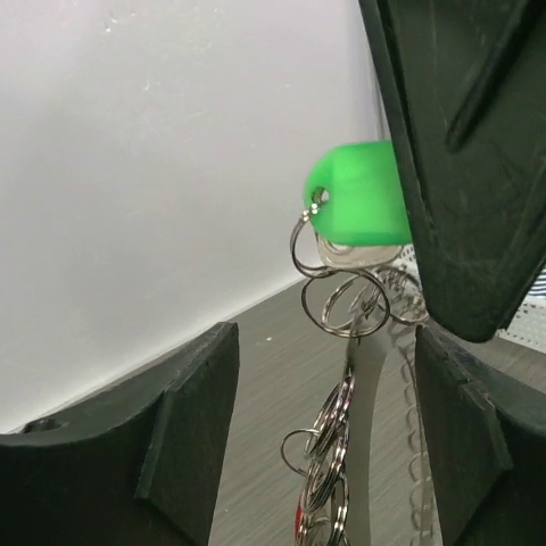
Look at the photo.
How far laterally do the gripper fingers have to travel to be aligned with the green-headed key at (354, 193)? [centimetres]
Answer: 0.7cm right.
